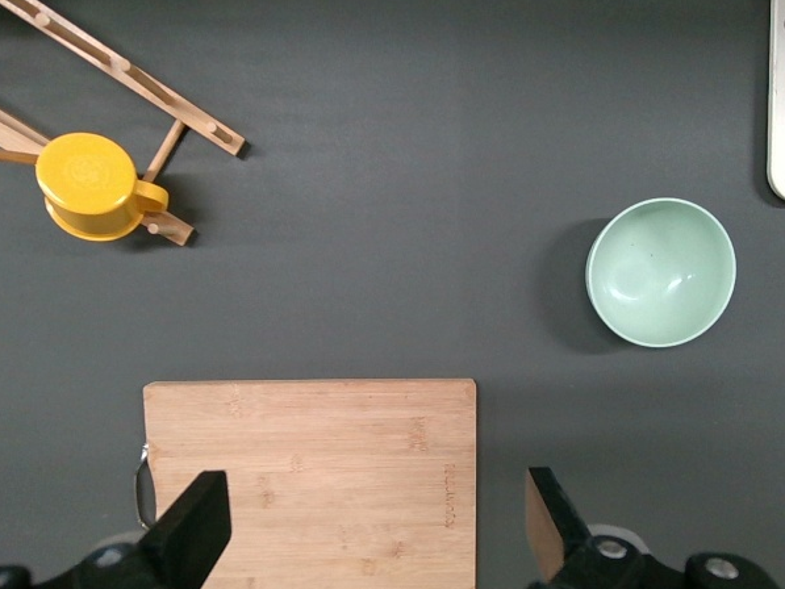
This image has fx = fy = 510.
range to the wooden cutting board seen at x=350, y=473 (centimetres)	51.3
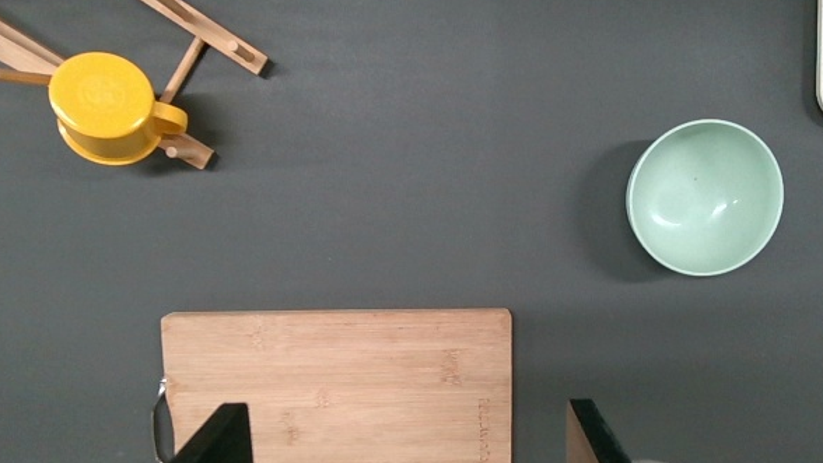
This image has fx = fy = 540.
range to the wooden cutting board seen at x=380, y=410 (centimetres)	51.9
